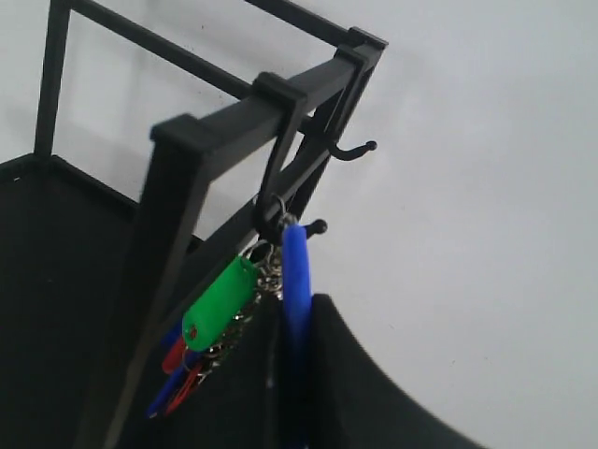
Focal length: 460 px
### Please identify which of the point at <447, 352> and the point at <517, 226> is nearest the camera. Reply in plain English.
The point at <517, 226> is closer to the camera.

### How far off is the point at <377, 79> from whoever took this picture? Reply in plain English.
392 mm.

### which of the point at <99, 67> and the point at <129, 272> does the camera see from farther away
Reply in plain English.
It would be the point at <99, 67>.

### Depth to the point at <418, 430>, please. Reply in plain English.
I'd say 62 mm.

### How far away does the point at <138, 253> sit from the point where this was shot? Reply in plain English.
It's roughly 102 mm from the lens.

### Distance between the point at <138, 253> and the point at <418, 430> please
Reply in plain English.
About 67 mm apart.

